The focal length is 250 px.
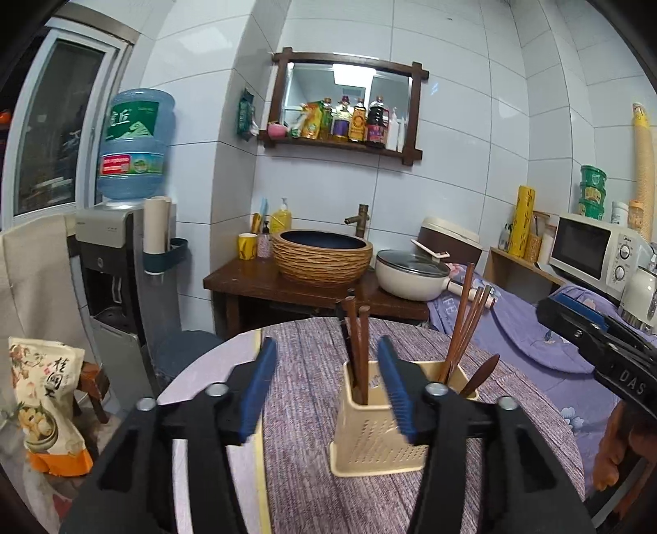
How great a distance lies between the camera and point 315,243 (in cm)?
109.8

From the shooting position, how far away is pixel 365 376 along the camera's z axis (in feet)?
0.71

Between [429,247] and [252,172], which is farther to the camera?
[252,172]

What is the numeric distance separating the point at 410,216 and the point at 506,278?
27.08 inches

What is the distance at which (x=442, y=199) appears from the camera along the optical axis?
3.686ft

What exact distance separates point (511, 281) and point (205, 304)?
1.53 m

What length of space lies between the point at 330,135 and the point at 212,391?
113.9cm

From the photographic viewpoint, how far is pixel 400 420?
0.227 ft

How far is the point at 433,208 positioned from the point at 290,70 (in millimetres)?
1028

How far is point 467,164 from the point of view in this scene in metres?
1.05

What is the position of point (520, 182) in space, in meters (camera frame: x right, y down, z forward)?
(1.083, -0.531, 1.045)

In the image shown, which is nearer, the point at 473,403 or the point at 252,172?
the point at 473,403

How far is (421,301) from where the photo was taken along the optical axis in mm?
843

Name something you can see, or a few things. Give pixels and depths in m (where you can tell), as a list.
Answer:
- wooden spoon (481,374): 0.211 m
- striped cloth (300,394): 0.390 m
- woven basin (322,257): 0.796 m
- snack bag (47,394)
- cream plastic utensil holder (376,438): 0.219 m
- white pot (413,273): 0.780 m

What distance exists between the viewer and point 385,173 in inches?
43.54

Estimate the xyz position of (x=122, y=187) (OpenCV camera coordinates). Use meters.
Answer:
(-0.661, -0.285, 0.570)

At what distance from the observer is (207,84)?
645mm

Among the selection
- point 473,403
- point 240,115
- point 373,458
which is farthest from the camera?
point 240,115
